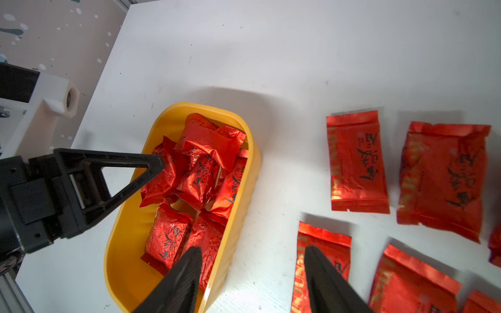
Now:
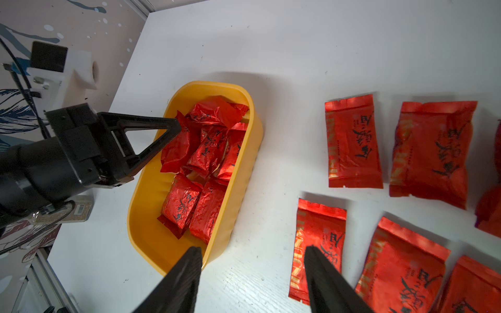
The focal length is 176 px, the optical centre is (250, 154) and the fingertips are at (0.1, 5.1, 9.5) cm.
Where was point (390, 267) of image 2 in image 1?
[398, 301]
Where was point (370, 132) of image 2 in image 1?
[376, 152]
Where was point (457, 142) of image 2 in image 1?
[471, 170]
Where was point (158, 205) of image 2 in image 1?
[141, 241]
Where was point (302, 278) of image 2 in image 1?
[303, 309]
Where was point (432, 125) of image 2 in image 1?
[443, 149]
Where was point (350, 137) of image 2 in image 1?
[354, 156]
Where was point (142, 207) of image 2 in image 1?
[122, 245]
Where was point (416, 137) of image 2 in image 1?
[426, 161]
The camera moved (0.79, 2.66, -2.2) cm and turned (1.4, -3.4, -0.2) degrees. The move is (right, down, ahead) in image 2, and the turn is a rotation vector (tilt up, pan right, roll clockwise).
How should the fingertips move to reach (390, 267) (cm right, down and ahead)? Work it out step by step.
Same point in image 1: (398, 301)
Lens distortion: small
Without the rotation = (398, 301) rotated by (-1.4, 3.4, 0.2) degrees = (420, 317)
Shift in y = 317 - 267 = 50 px
Pixels from centre = 317 - 154 = 163 px
Depth = (focal length × move down - pixels from centre × move ahead) / shift = (176 × 2.66 - 163 × (-2.2)) / 50 = (468.16 - (-358.6)) / 50 = 826.76 / 50 = 16.5 cm
Right of the camera ≈ 13.1 cm
Down from the camera ≈ 9.9 cm
From the fingertips = (right, down, depth) - fingertips = (13.1, 9.9, 16.5) - (0.1, 5.1, 9.5) = (13.0, 4.8, 7.0) cm
Would closing now pinch that exact spot? no
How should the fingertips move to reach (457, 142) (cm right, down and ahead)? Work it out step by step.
Same point in image 1: (471, 170)
Lens distortion: small
Without the rotation = (471, 170) rotated by (-1.4, 3.4, 0.2) degrees = (501, 177)
Shift in x = 501 - 457 = 44 px
Pixels from centre = 501 - 250 = 251 px
Depth = (focal length × move right - pixels from centre × move ahead) / shift = (176 × 0.79 - 251 × (-2.2)) / 44 = (139.04 - (-552.2)) / 44 = 691.24 / 44 = 15.7 cm
Right of the camera ≈ 18.6 cm
Down from the camera ≈ -1.0 cm
From the fingertips = (right, down, depth) - fingertips = (18.6, -1.0, 15.7) - (0.1, 5.1, 9.5) = (18.5, -6.1, 6.2) cm
Would closing now pinch that exact spot? no
